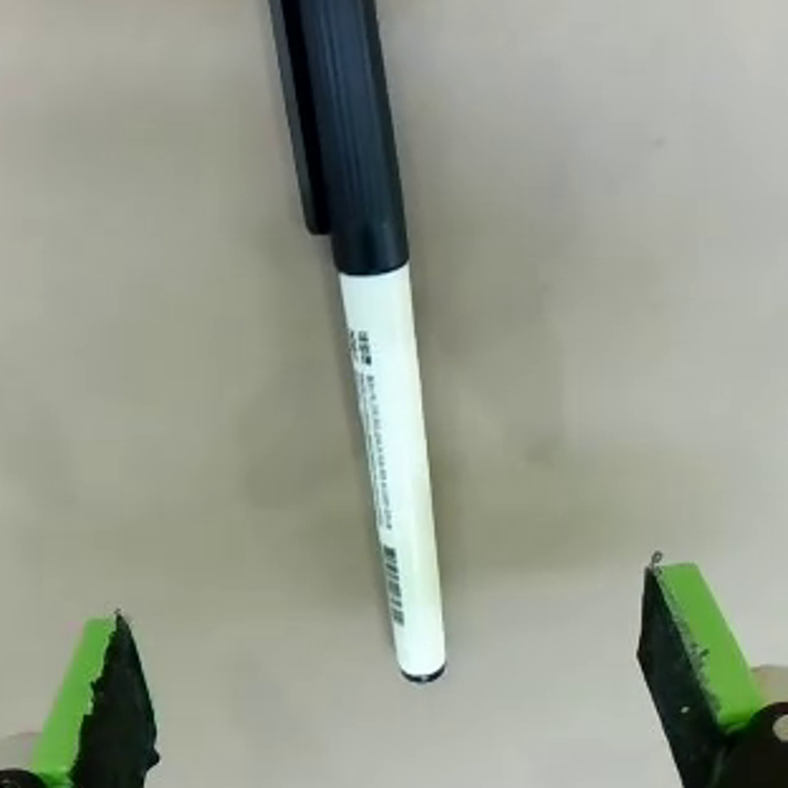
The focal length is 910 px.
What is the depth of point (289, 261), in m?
0.154
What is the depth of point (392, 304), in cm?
14.9
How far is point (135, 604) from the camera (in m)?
0.180
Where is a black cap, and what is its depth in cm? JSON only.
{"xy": [322, 3], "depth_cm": 13.0}
